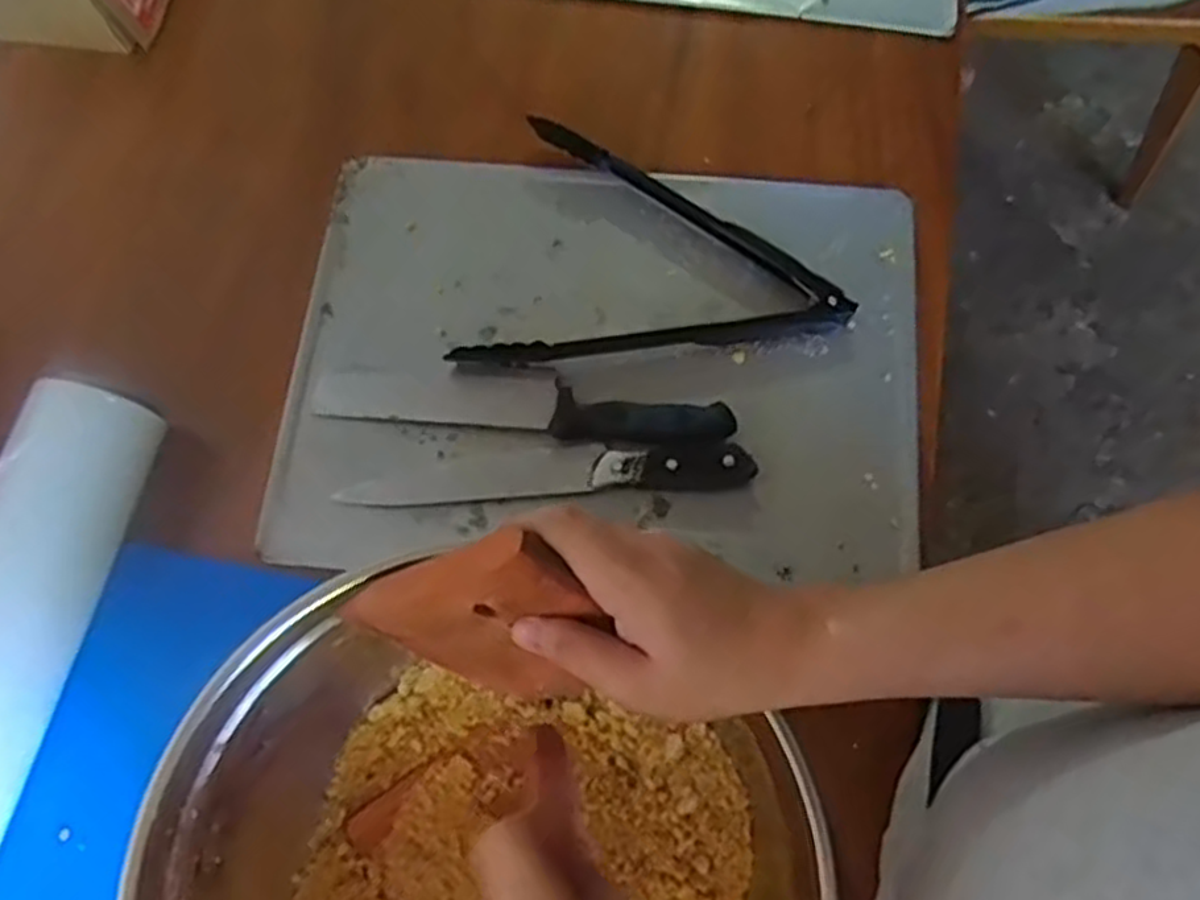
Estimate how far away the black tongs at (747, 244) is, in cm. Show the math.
Edges: (446, 358), (856, 304)
Real size ≈ 30.7 cm
Apparent size = √((856 − 446)² + (358 − 304)²) = 414 px
Focal length ≈ 880 px
Depth = focal length × real size ÷ apparent size = 880 × 30.7 ÷ 414 = 65.3 cm
